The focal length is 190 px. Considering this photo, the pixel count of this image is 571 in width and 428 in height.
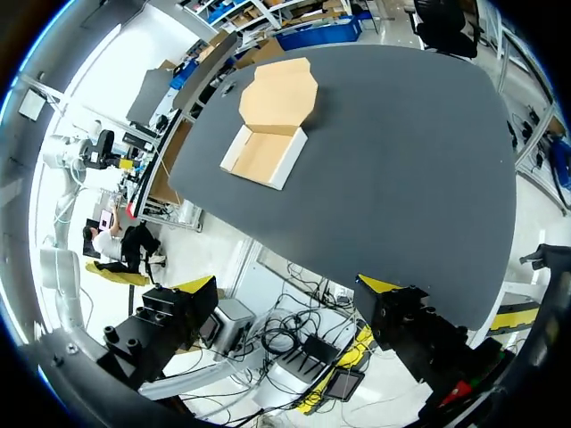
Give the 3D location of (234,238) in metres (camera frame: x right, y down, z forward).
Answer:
(-0.436, 0.196, 1.488)

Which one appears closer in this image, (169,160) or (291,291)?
(291,291)

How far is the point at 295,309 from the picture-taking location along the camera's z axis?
3.244ft

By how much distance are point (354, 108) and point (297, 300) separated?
981 millimetres

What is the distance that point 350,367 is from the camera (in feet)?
2.538

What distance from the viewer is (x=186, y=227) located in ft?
5.181

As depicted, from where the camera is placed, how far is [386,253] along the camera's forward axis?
0.877 ft

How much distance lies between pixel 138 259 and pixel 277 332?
2131 millimetres

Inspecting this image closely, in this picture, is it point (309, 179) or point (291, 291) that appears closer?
point (309, 179)

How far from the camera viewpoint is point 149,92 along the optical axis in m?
1.875

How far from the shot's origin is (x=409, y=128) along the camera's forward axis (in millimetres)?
284

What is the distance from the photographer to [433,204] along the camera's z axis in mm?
242

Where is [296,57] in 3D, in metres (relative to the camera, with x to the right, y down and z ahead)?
(0.035, -0.600, 0.531)

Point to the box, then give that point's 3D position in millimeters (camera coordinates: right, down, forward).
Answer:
[262, 155], at (-63, -150, 459)

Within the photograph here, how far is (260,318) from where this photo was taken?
1.046m

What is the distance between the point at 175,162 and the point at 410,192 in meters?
0.935

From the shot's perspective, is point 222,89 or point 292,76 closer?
point 292,76

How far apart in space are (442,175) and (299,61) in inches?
14.88
